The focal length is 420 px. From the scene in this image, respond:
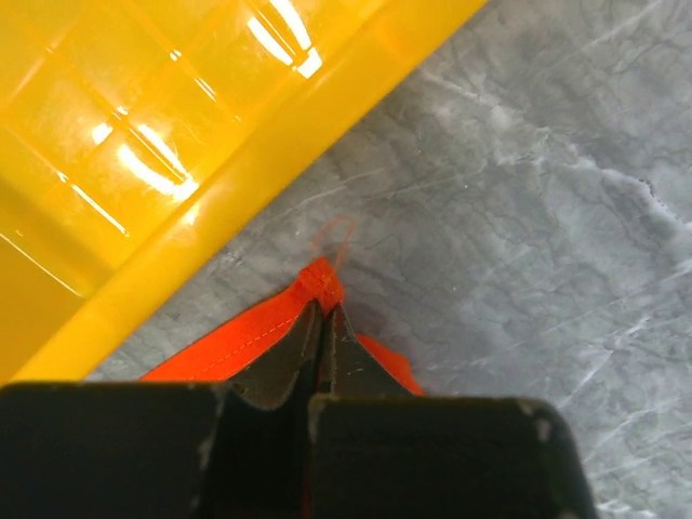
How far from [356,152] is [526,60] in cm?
6.2

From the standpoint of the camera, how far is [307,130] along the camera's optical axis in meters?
0.081

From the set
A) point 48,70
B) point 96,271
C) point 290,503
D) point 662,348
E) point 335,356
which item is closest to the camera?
point 290,503

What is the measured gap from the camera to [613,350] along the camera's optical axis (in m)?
0.176

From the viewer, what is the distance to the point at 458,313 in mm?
167

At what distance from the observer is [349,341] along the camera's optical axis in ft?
0.350

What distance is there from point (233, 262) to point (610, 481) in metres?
0.206

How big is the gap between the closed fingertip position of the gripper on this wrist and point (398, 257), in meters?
0.033

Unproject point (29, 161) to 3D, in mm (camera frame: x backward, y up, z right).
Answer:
(-137, 33, -103)

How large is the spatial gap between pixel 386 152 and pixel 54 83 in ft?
0.350

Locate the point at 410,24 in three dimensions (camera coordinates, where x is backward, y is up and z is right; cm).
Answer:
(-7.5, 4.2, 1.2)

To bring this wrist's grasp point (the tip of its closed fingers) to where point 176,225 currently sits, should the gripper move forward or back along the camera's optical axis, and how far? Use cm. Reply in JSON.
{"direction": "back", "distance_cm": 6.3}

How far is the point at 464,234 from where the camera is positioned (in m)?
0.155

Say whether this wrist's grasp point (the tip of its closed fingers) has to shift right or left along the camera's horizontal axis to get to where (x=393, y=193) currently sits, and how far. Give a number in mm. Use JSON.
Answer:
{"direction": "right", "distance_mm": 23}

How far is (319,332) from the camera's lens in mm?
117

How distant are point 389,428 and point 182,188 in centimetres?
13.1

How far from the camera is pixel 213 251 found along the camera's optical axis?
89 millimetres

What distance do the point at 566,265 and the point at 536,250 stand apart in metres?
0.014

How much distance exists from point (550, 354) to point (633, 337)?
0.035 metres

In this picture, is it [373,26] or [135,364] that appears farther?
[135,364]

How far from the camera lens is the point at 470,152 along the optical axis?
145mm

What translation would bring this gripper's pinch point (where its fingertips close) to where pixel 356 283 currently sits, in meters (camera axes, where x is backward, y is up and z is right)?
(-0.011, 0.010, 0.010)

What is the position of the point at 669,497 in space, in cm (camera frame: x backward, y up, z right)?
(-20.8, -11.7, 16.1)

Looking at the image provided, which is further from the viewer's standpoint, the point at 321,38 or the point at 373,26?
the point at 321,38

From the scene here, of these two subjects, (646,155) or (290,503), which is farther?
(646,155)

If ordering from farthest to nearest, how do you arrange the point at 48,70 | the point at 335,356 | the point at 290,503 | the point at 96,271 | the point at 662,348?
the point at 662,348, the point at 96,271, the point at 48,70, the point at 335,356, the point at 290,503

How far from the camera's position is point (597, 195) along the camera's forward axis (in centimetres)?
15.2
